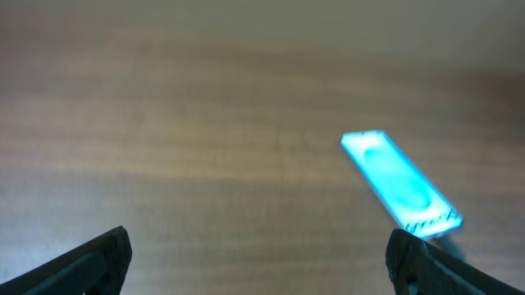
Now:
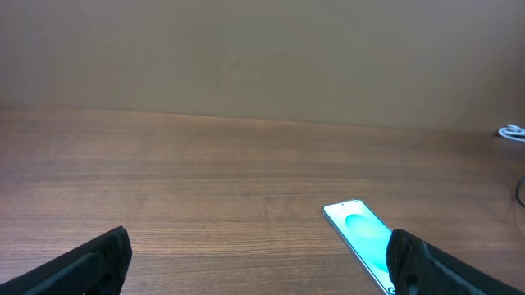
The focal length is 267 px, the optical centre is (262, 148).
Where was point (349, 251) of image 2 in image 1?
[366, 185]
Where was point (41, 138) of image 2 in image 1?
[25, 48]
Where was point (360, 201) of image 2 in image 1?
[382, 133]
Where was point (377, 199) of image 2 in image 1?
[399, 135]
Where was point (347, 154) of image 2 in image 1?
[368, 86]
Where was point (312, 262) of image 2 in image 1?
[327, 194]
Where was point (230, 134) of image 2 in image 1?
[239, 57]
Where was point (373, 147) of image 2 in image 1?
[397, 82]
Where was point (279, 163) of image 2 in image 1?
[292, 91]
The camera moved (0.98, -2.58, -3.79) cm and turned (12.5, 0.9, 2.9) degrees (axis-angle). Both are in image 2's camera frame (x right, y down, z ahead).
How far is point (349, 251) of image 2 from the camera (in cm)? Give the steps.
In image 1: (366, 185)
Lens distortion: small
With the camera's turn undone = (366, 185) rotated by (-12.5, -0.9, -2.9) degrees = (370, 241)
Parallax in x = 370 - 349 = 21 px
Pixels from centre = 370 - 262 = 108 px
Depth = (focal length * move right - pixels from centre * move ahead) / parallax = (267 * 0.98 - 108 * (-3.79)) / 21 = (261.66 - (-409.32)) / 21 = 670.98 / 21 = 32.0 cm
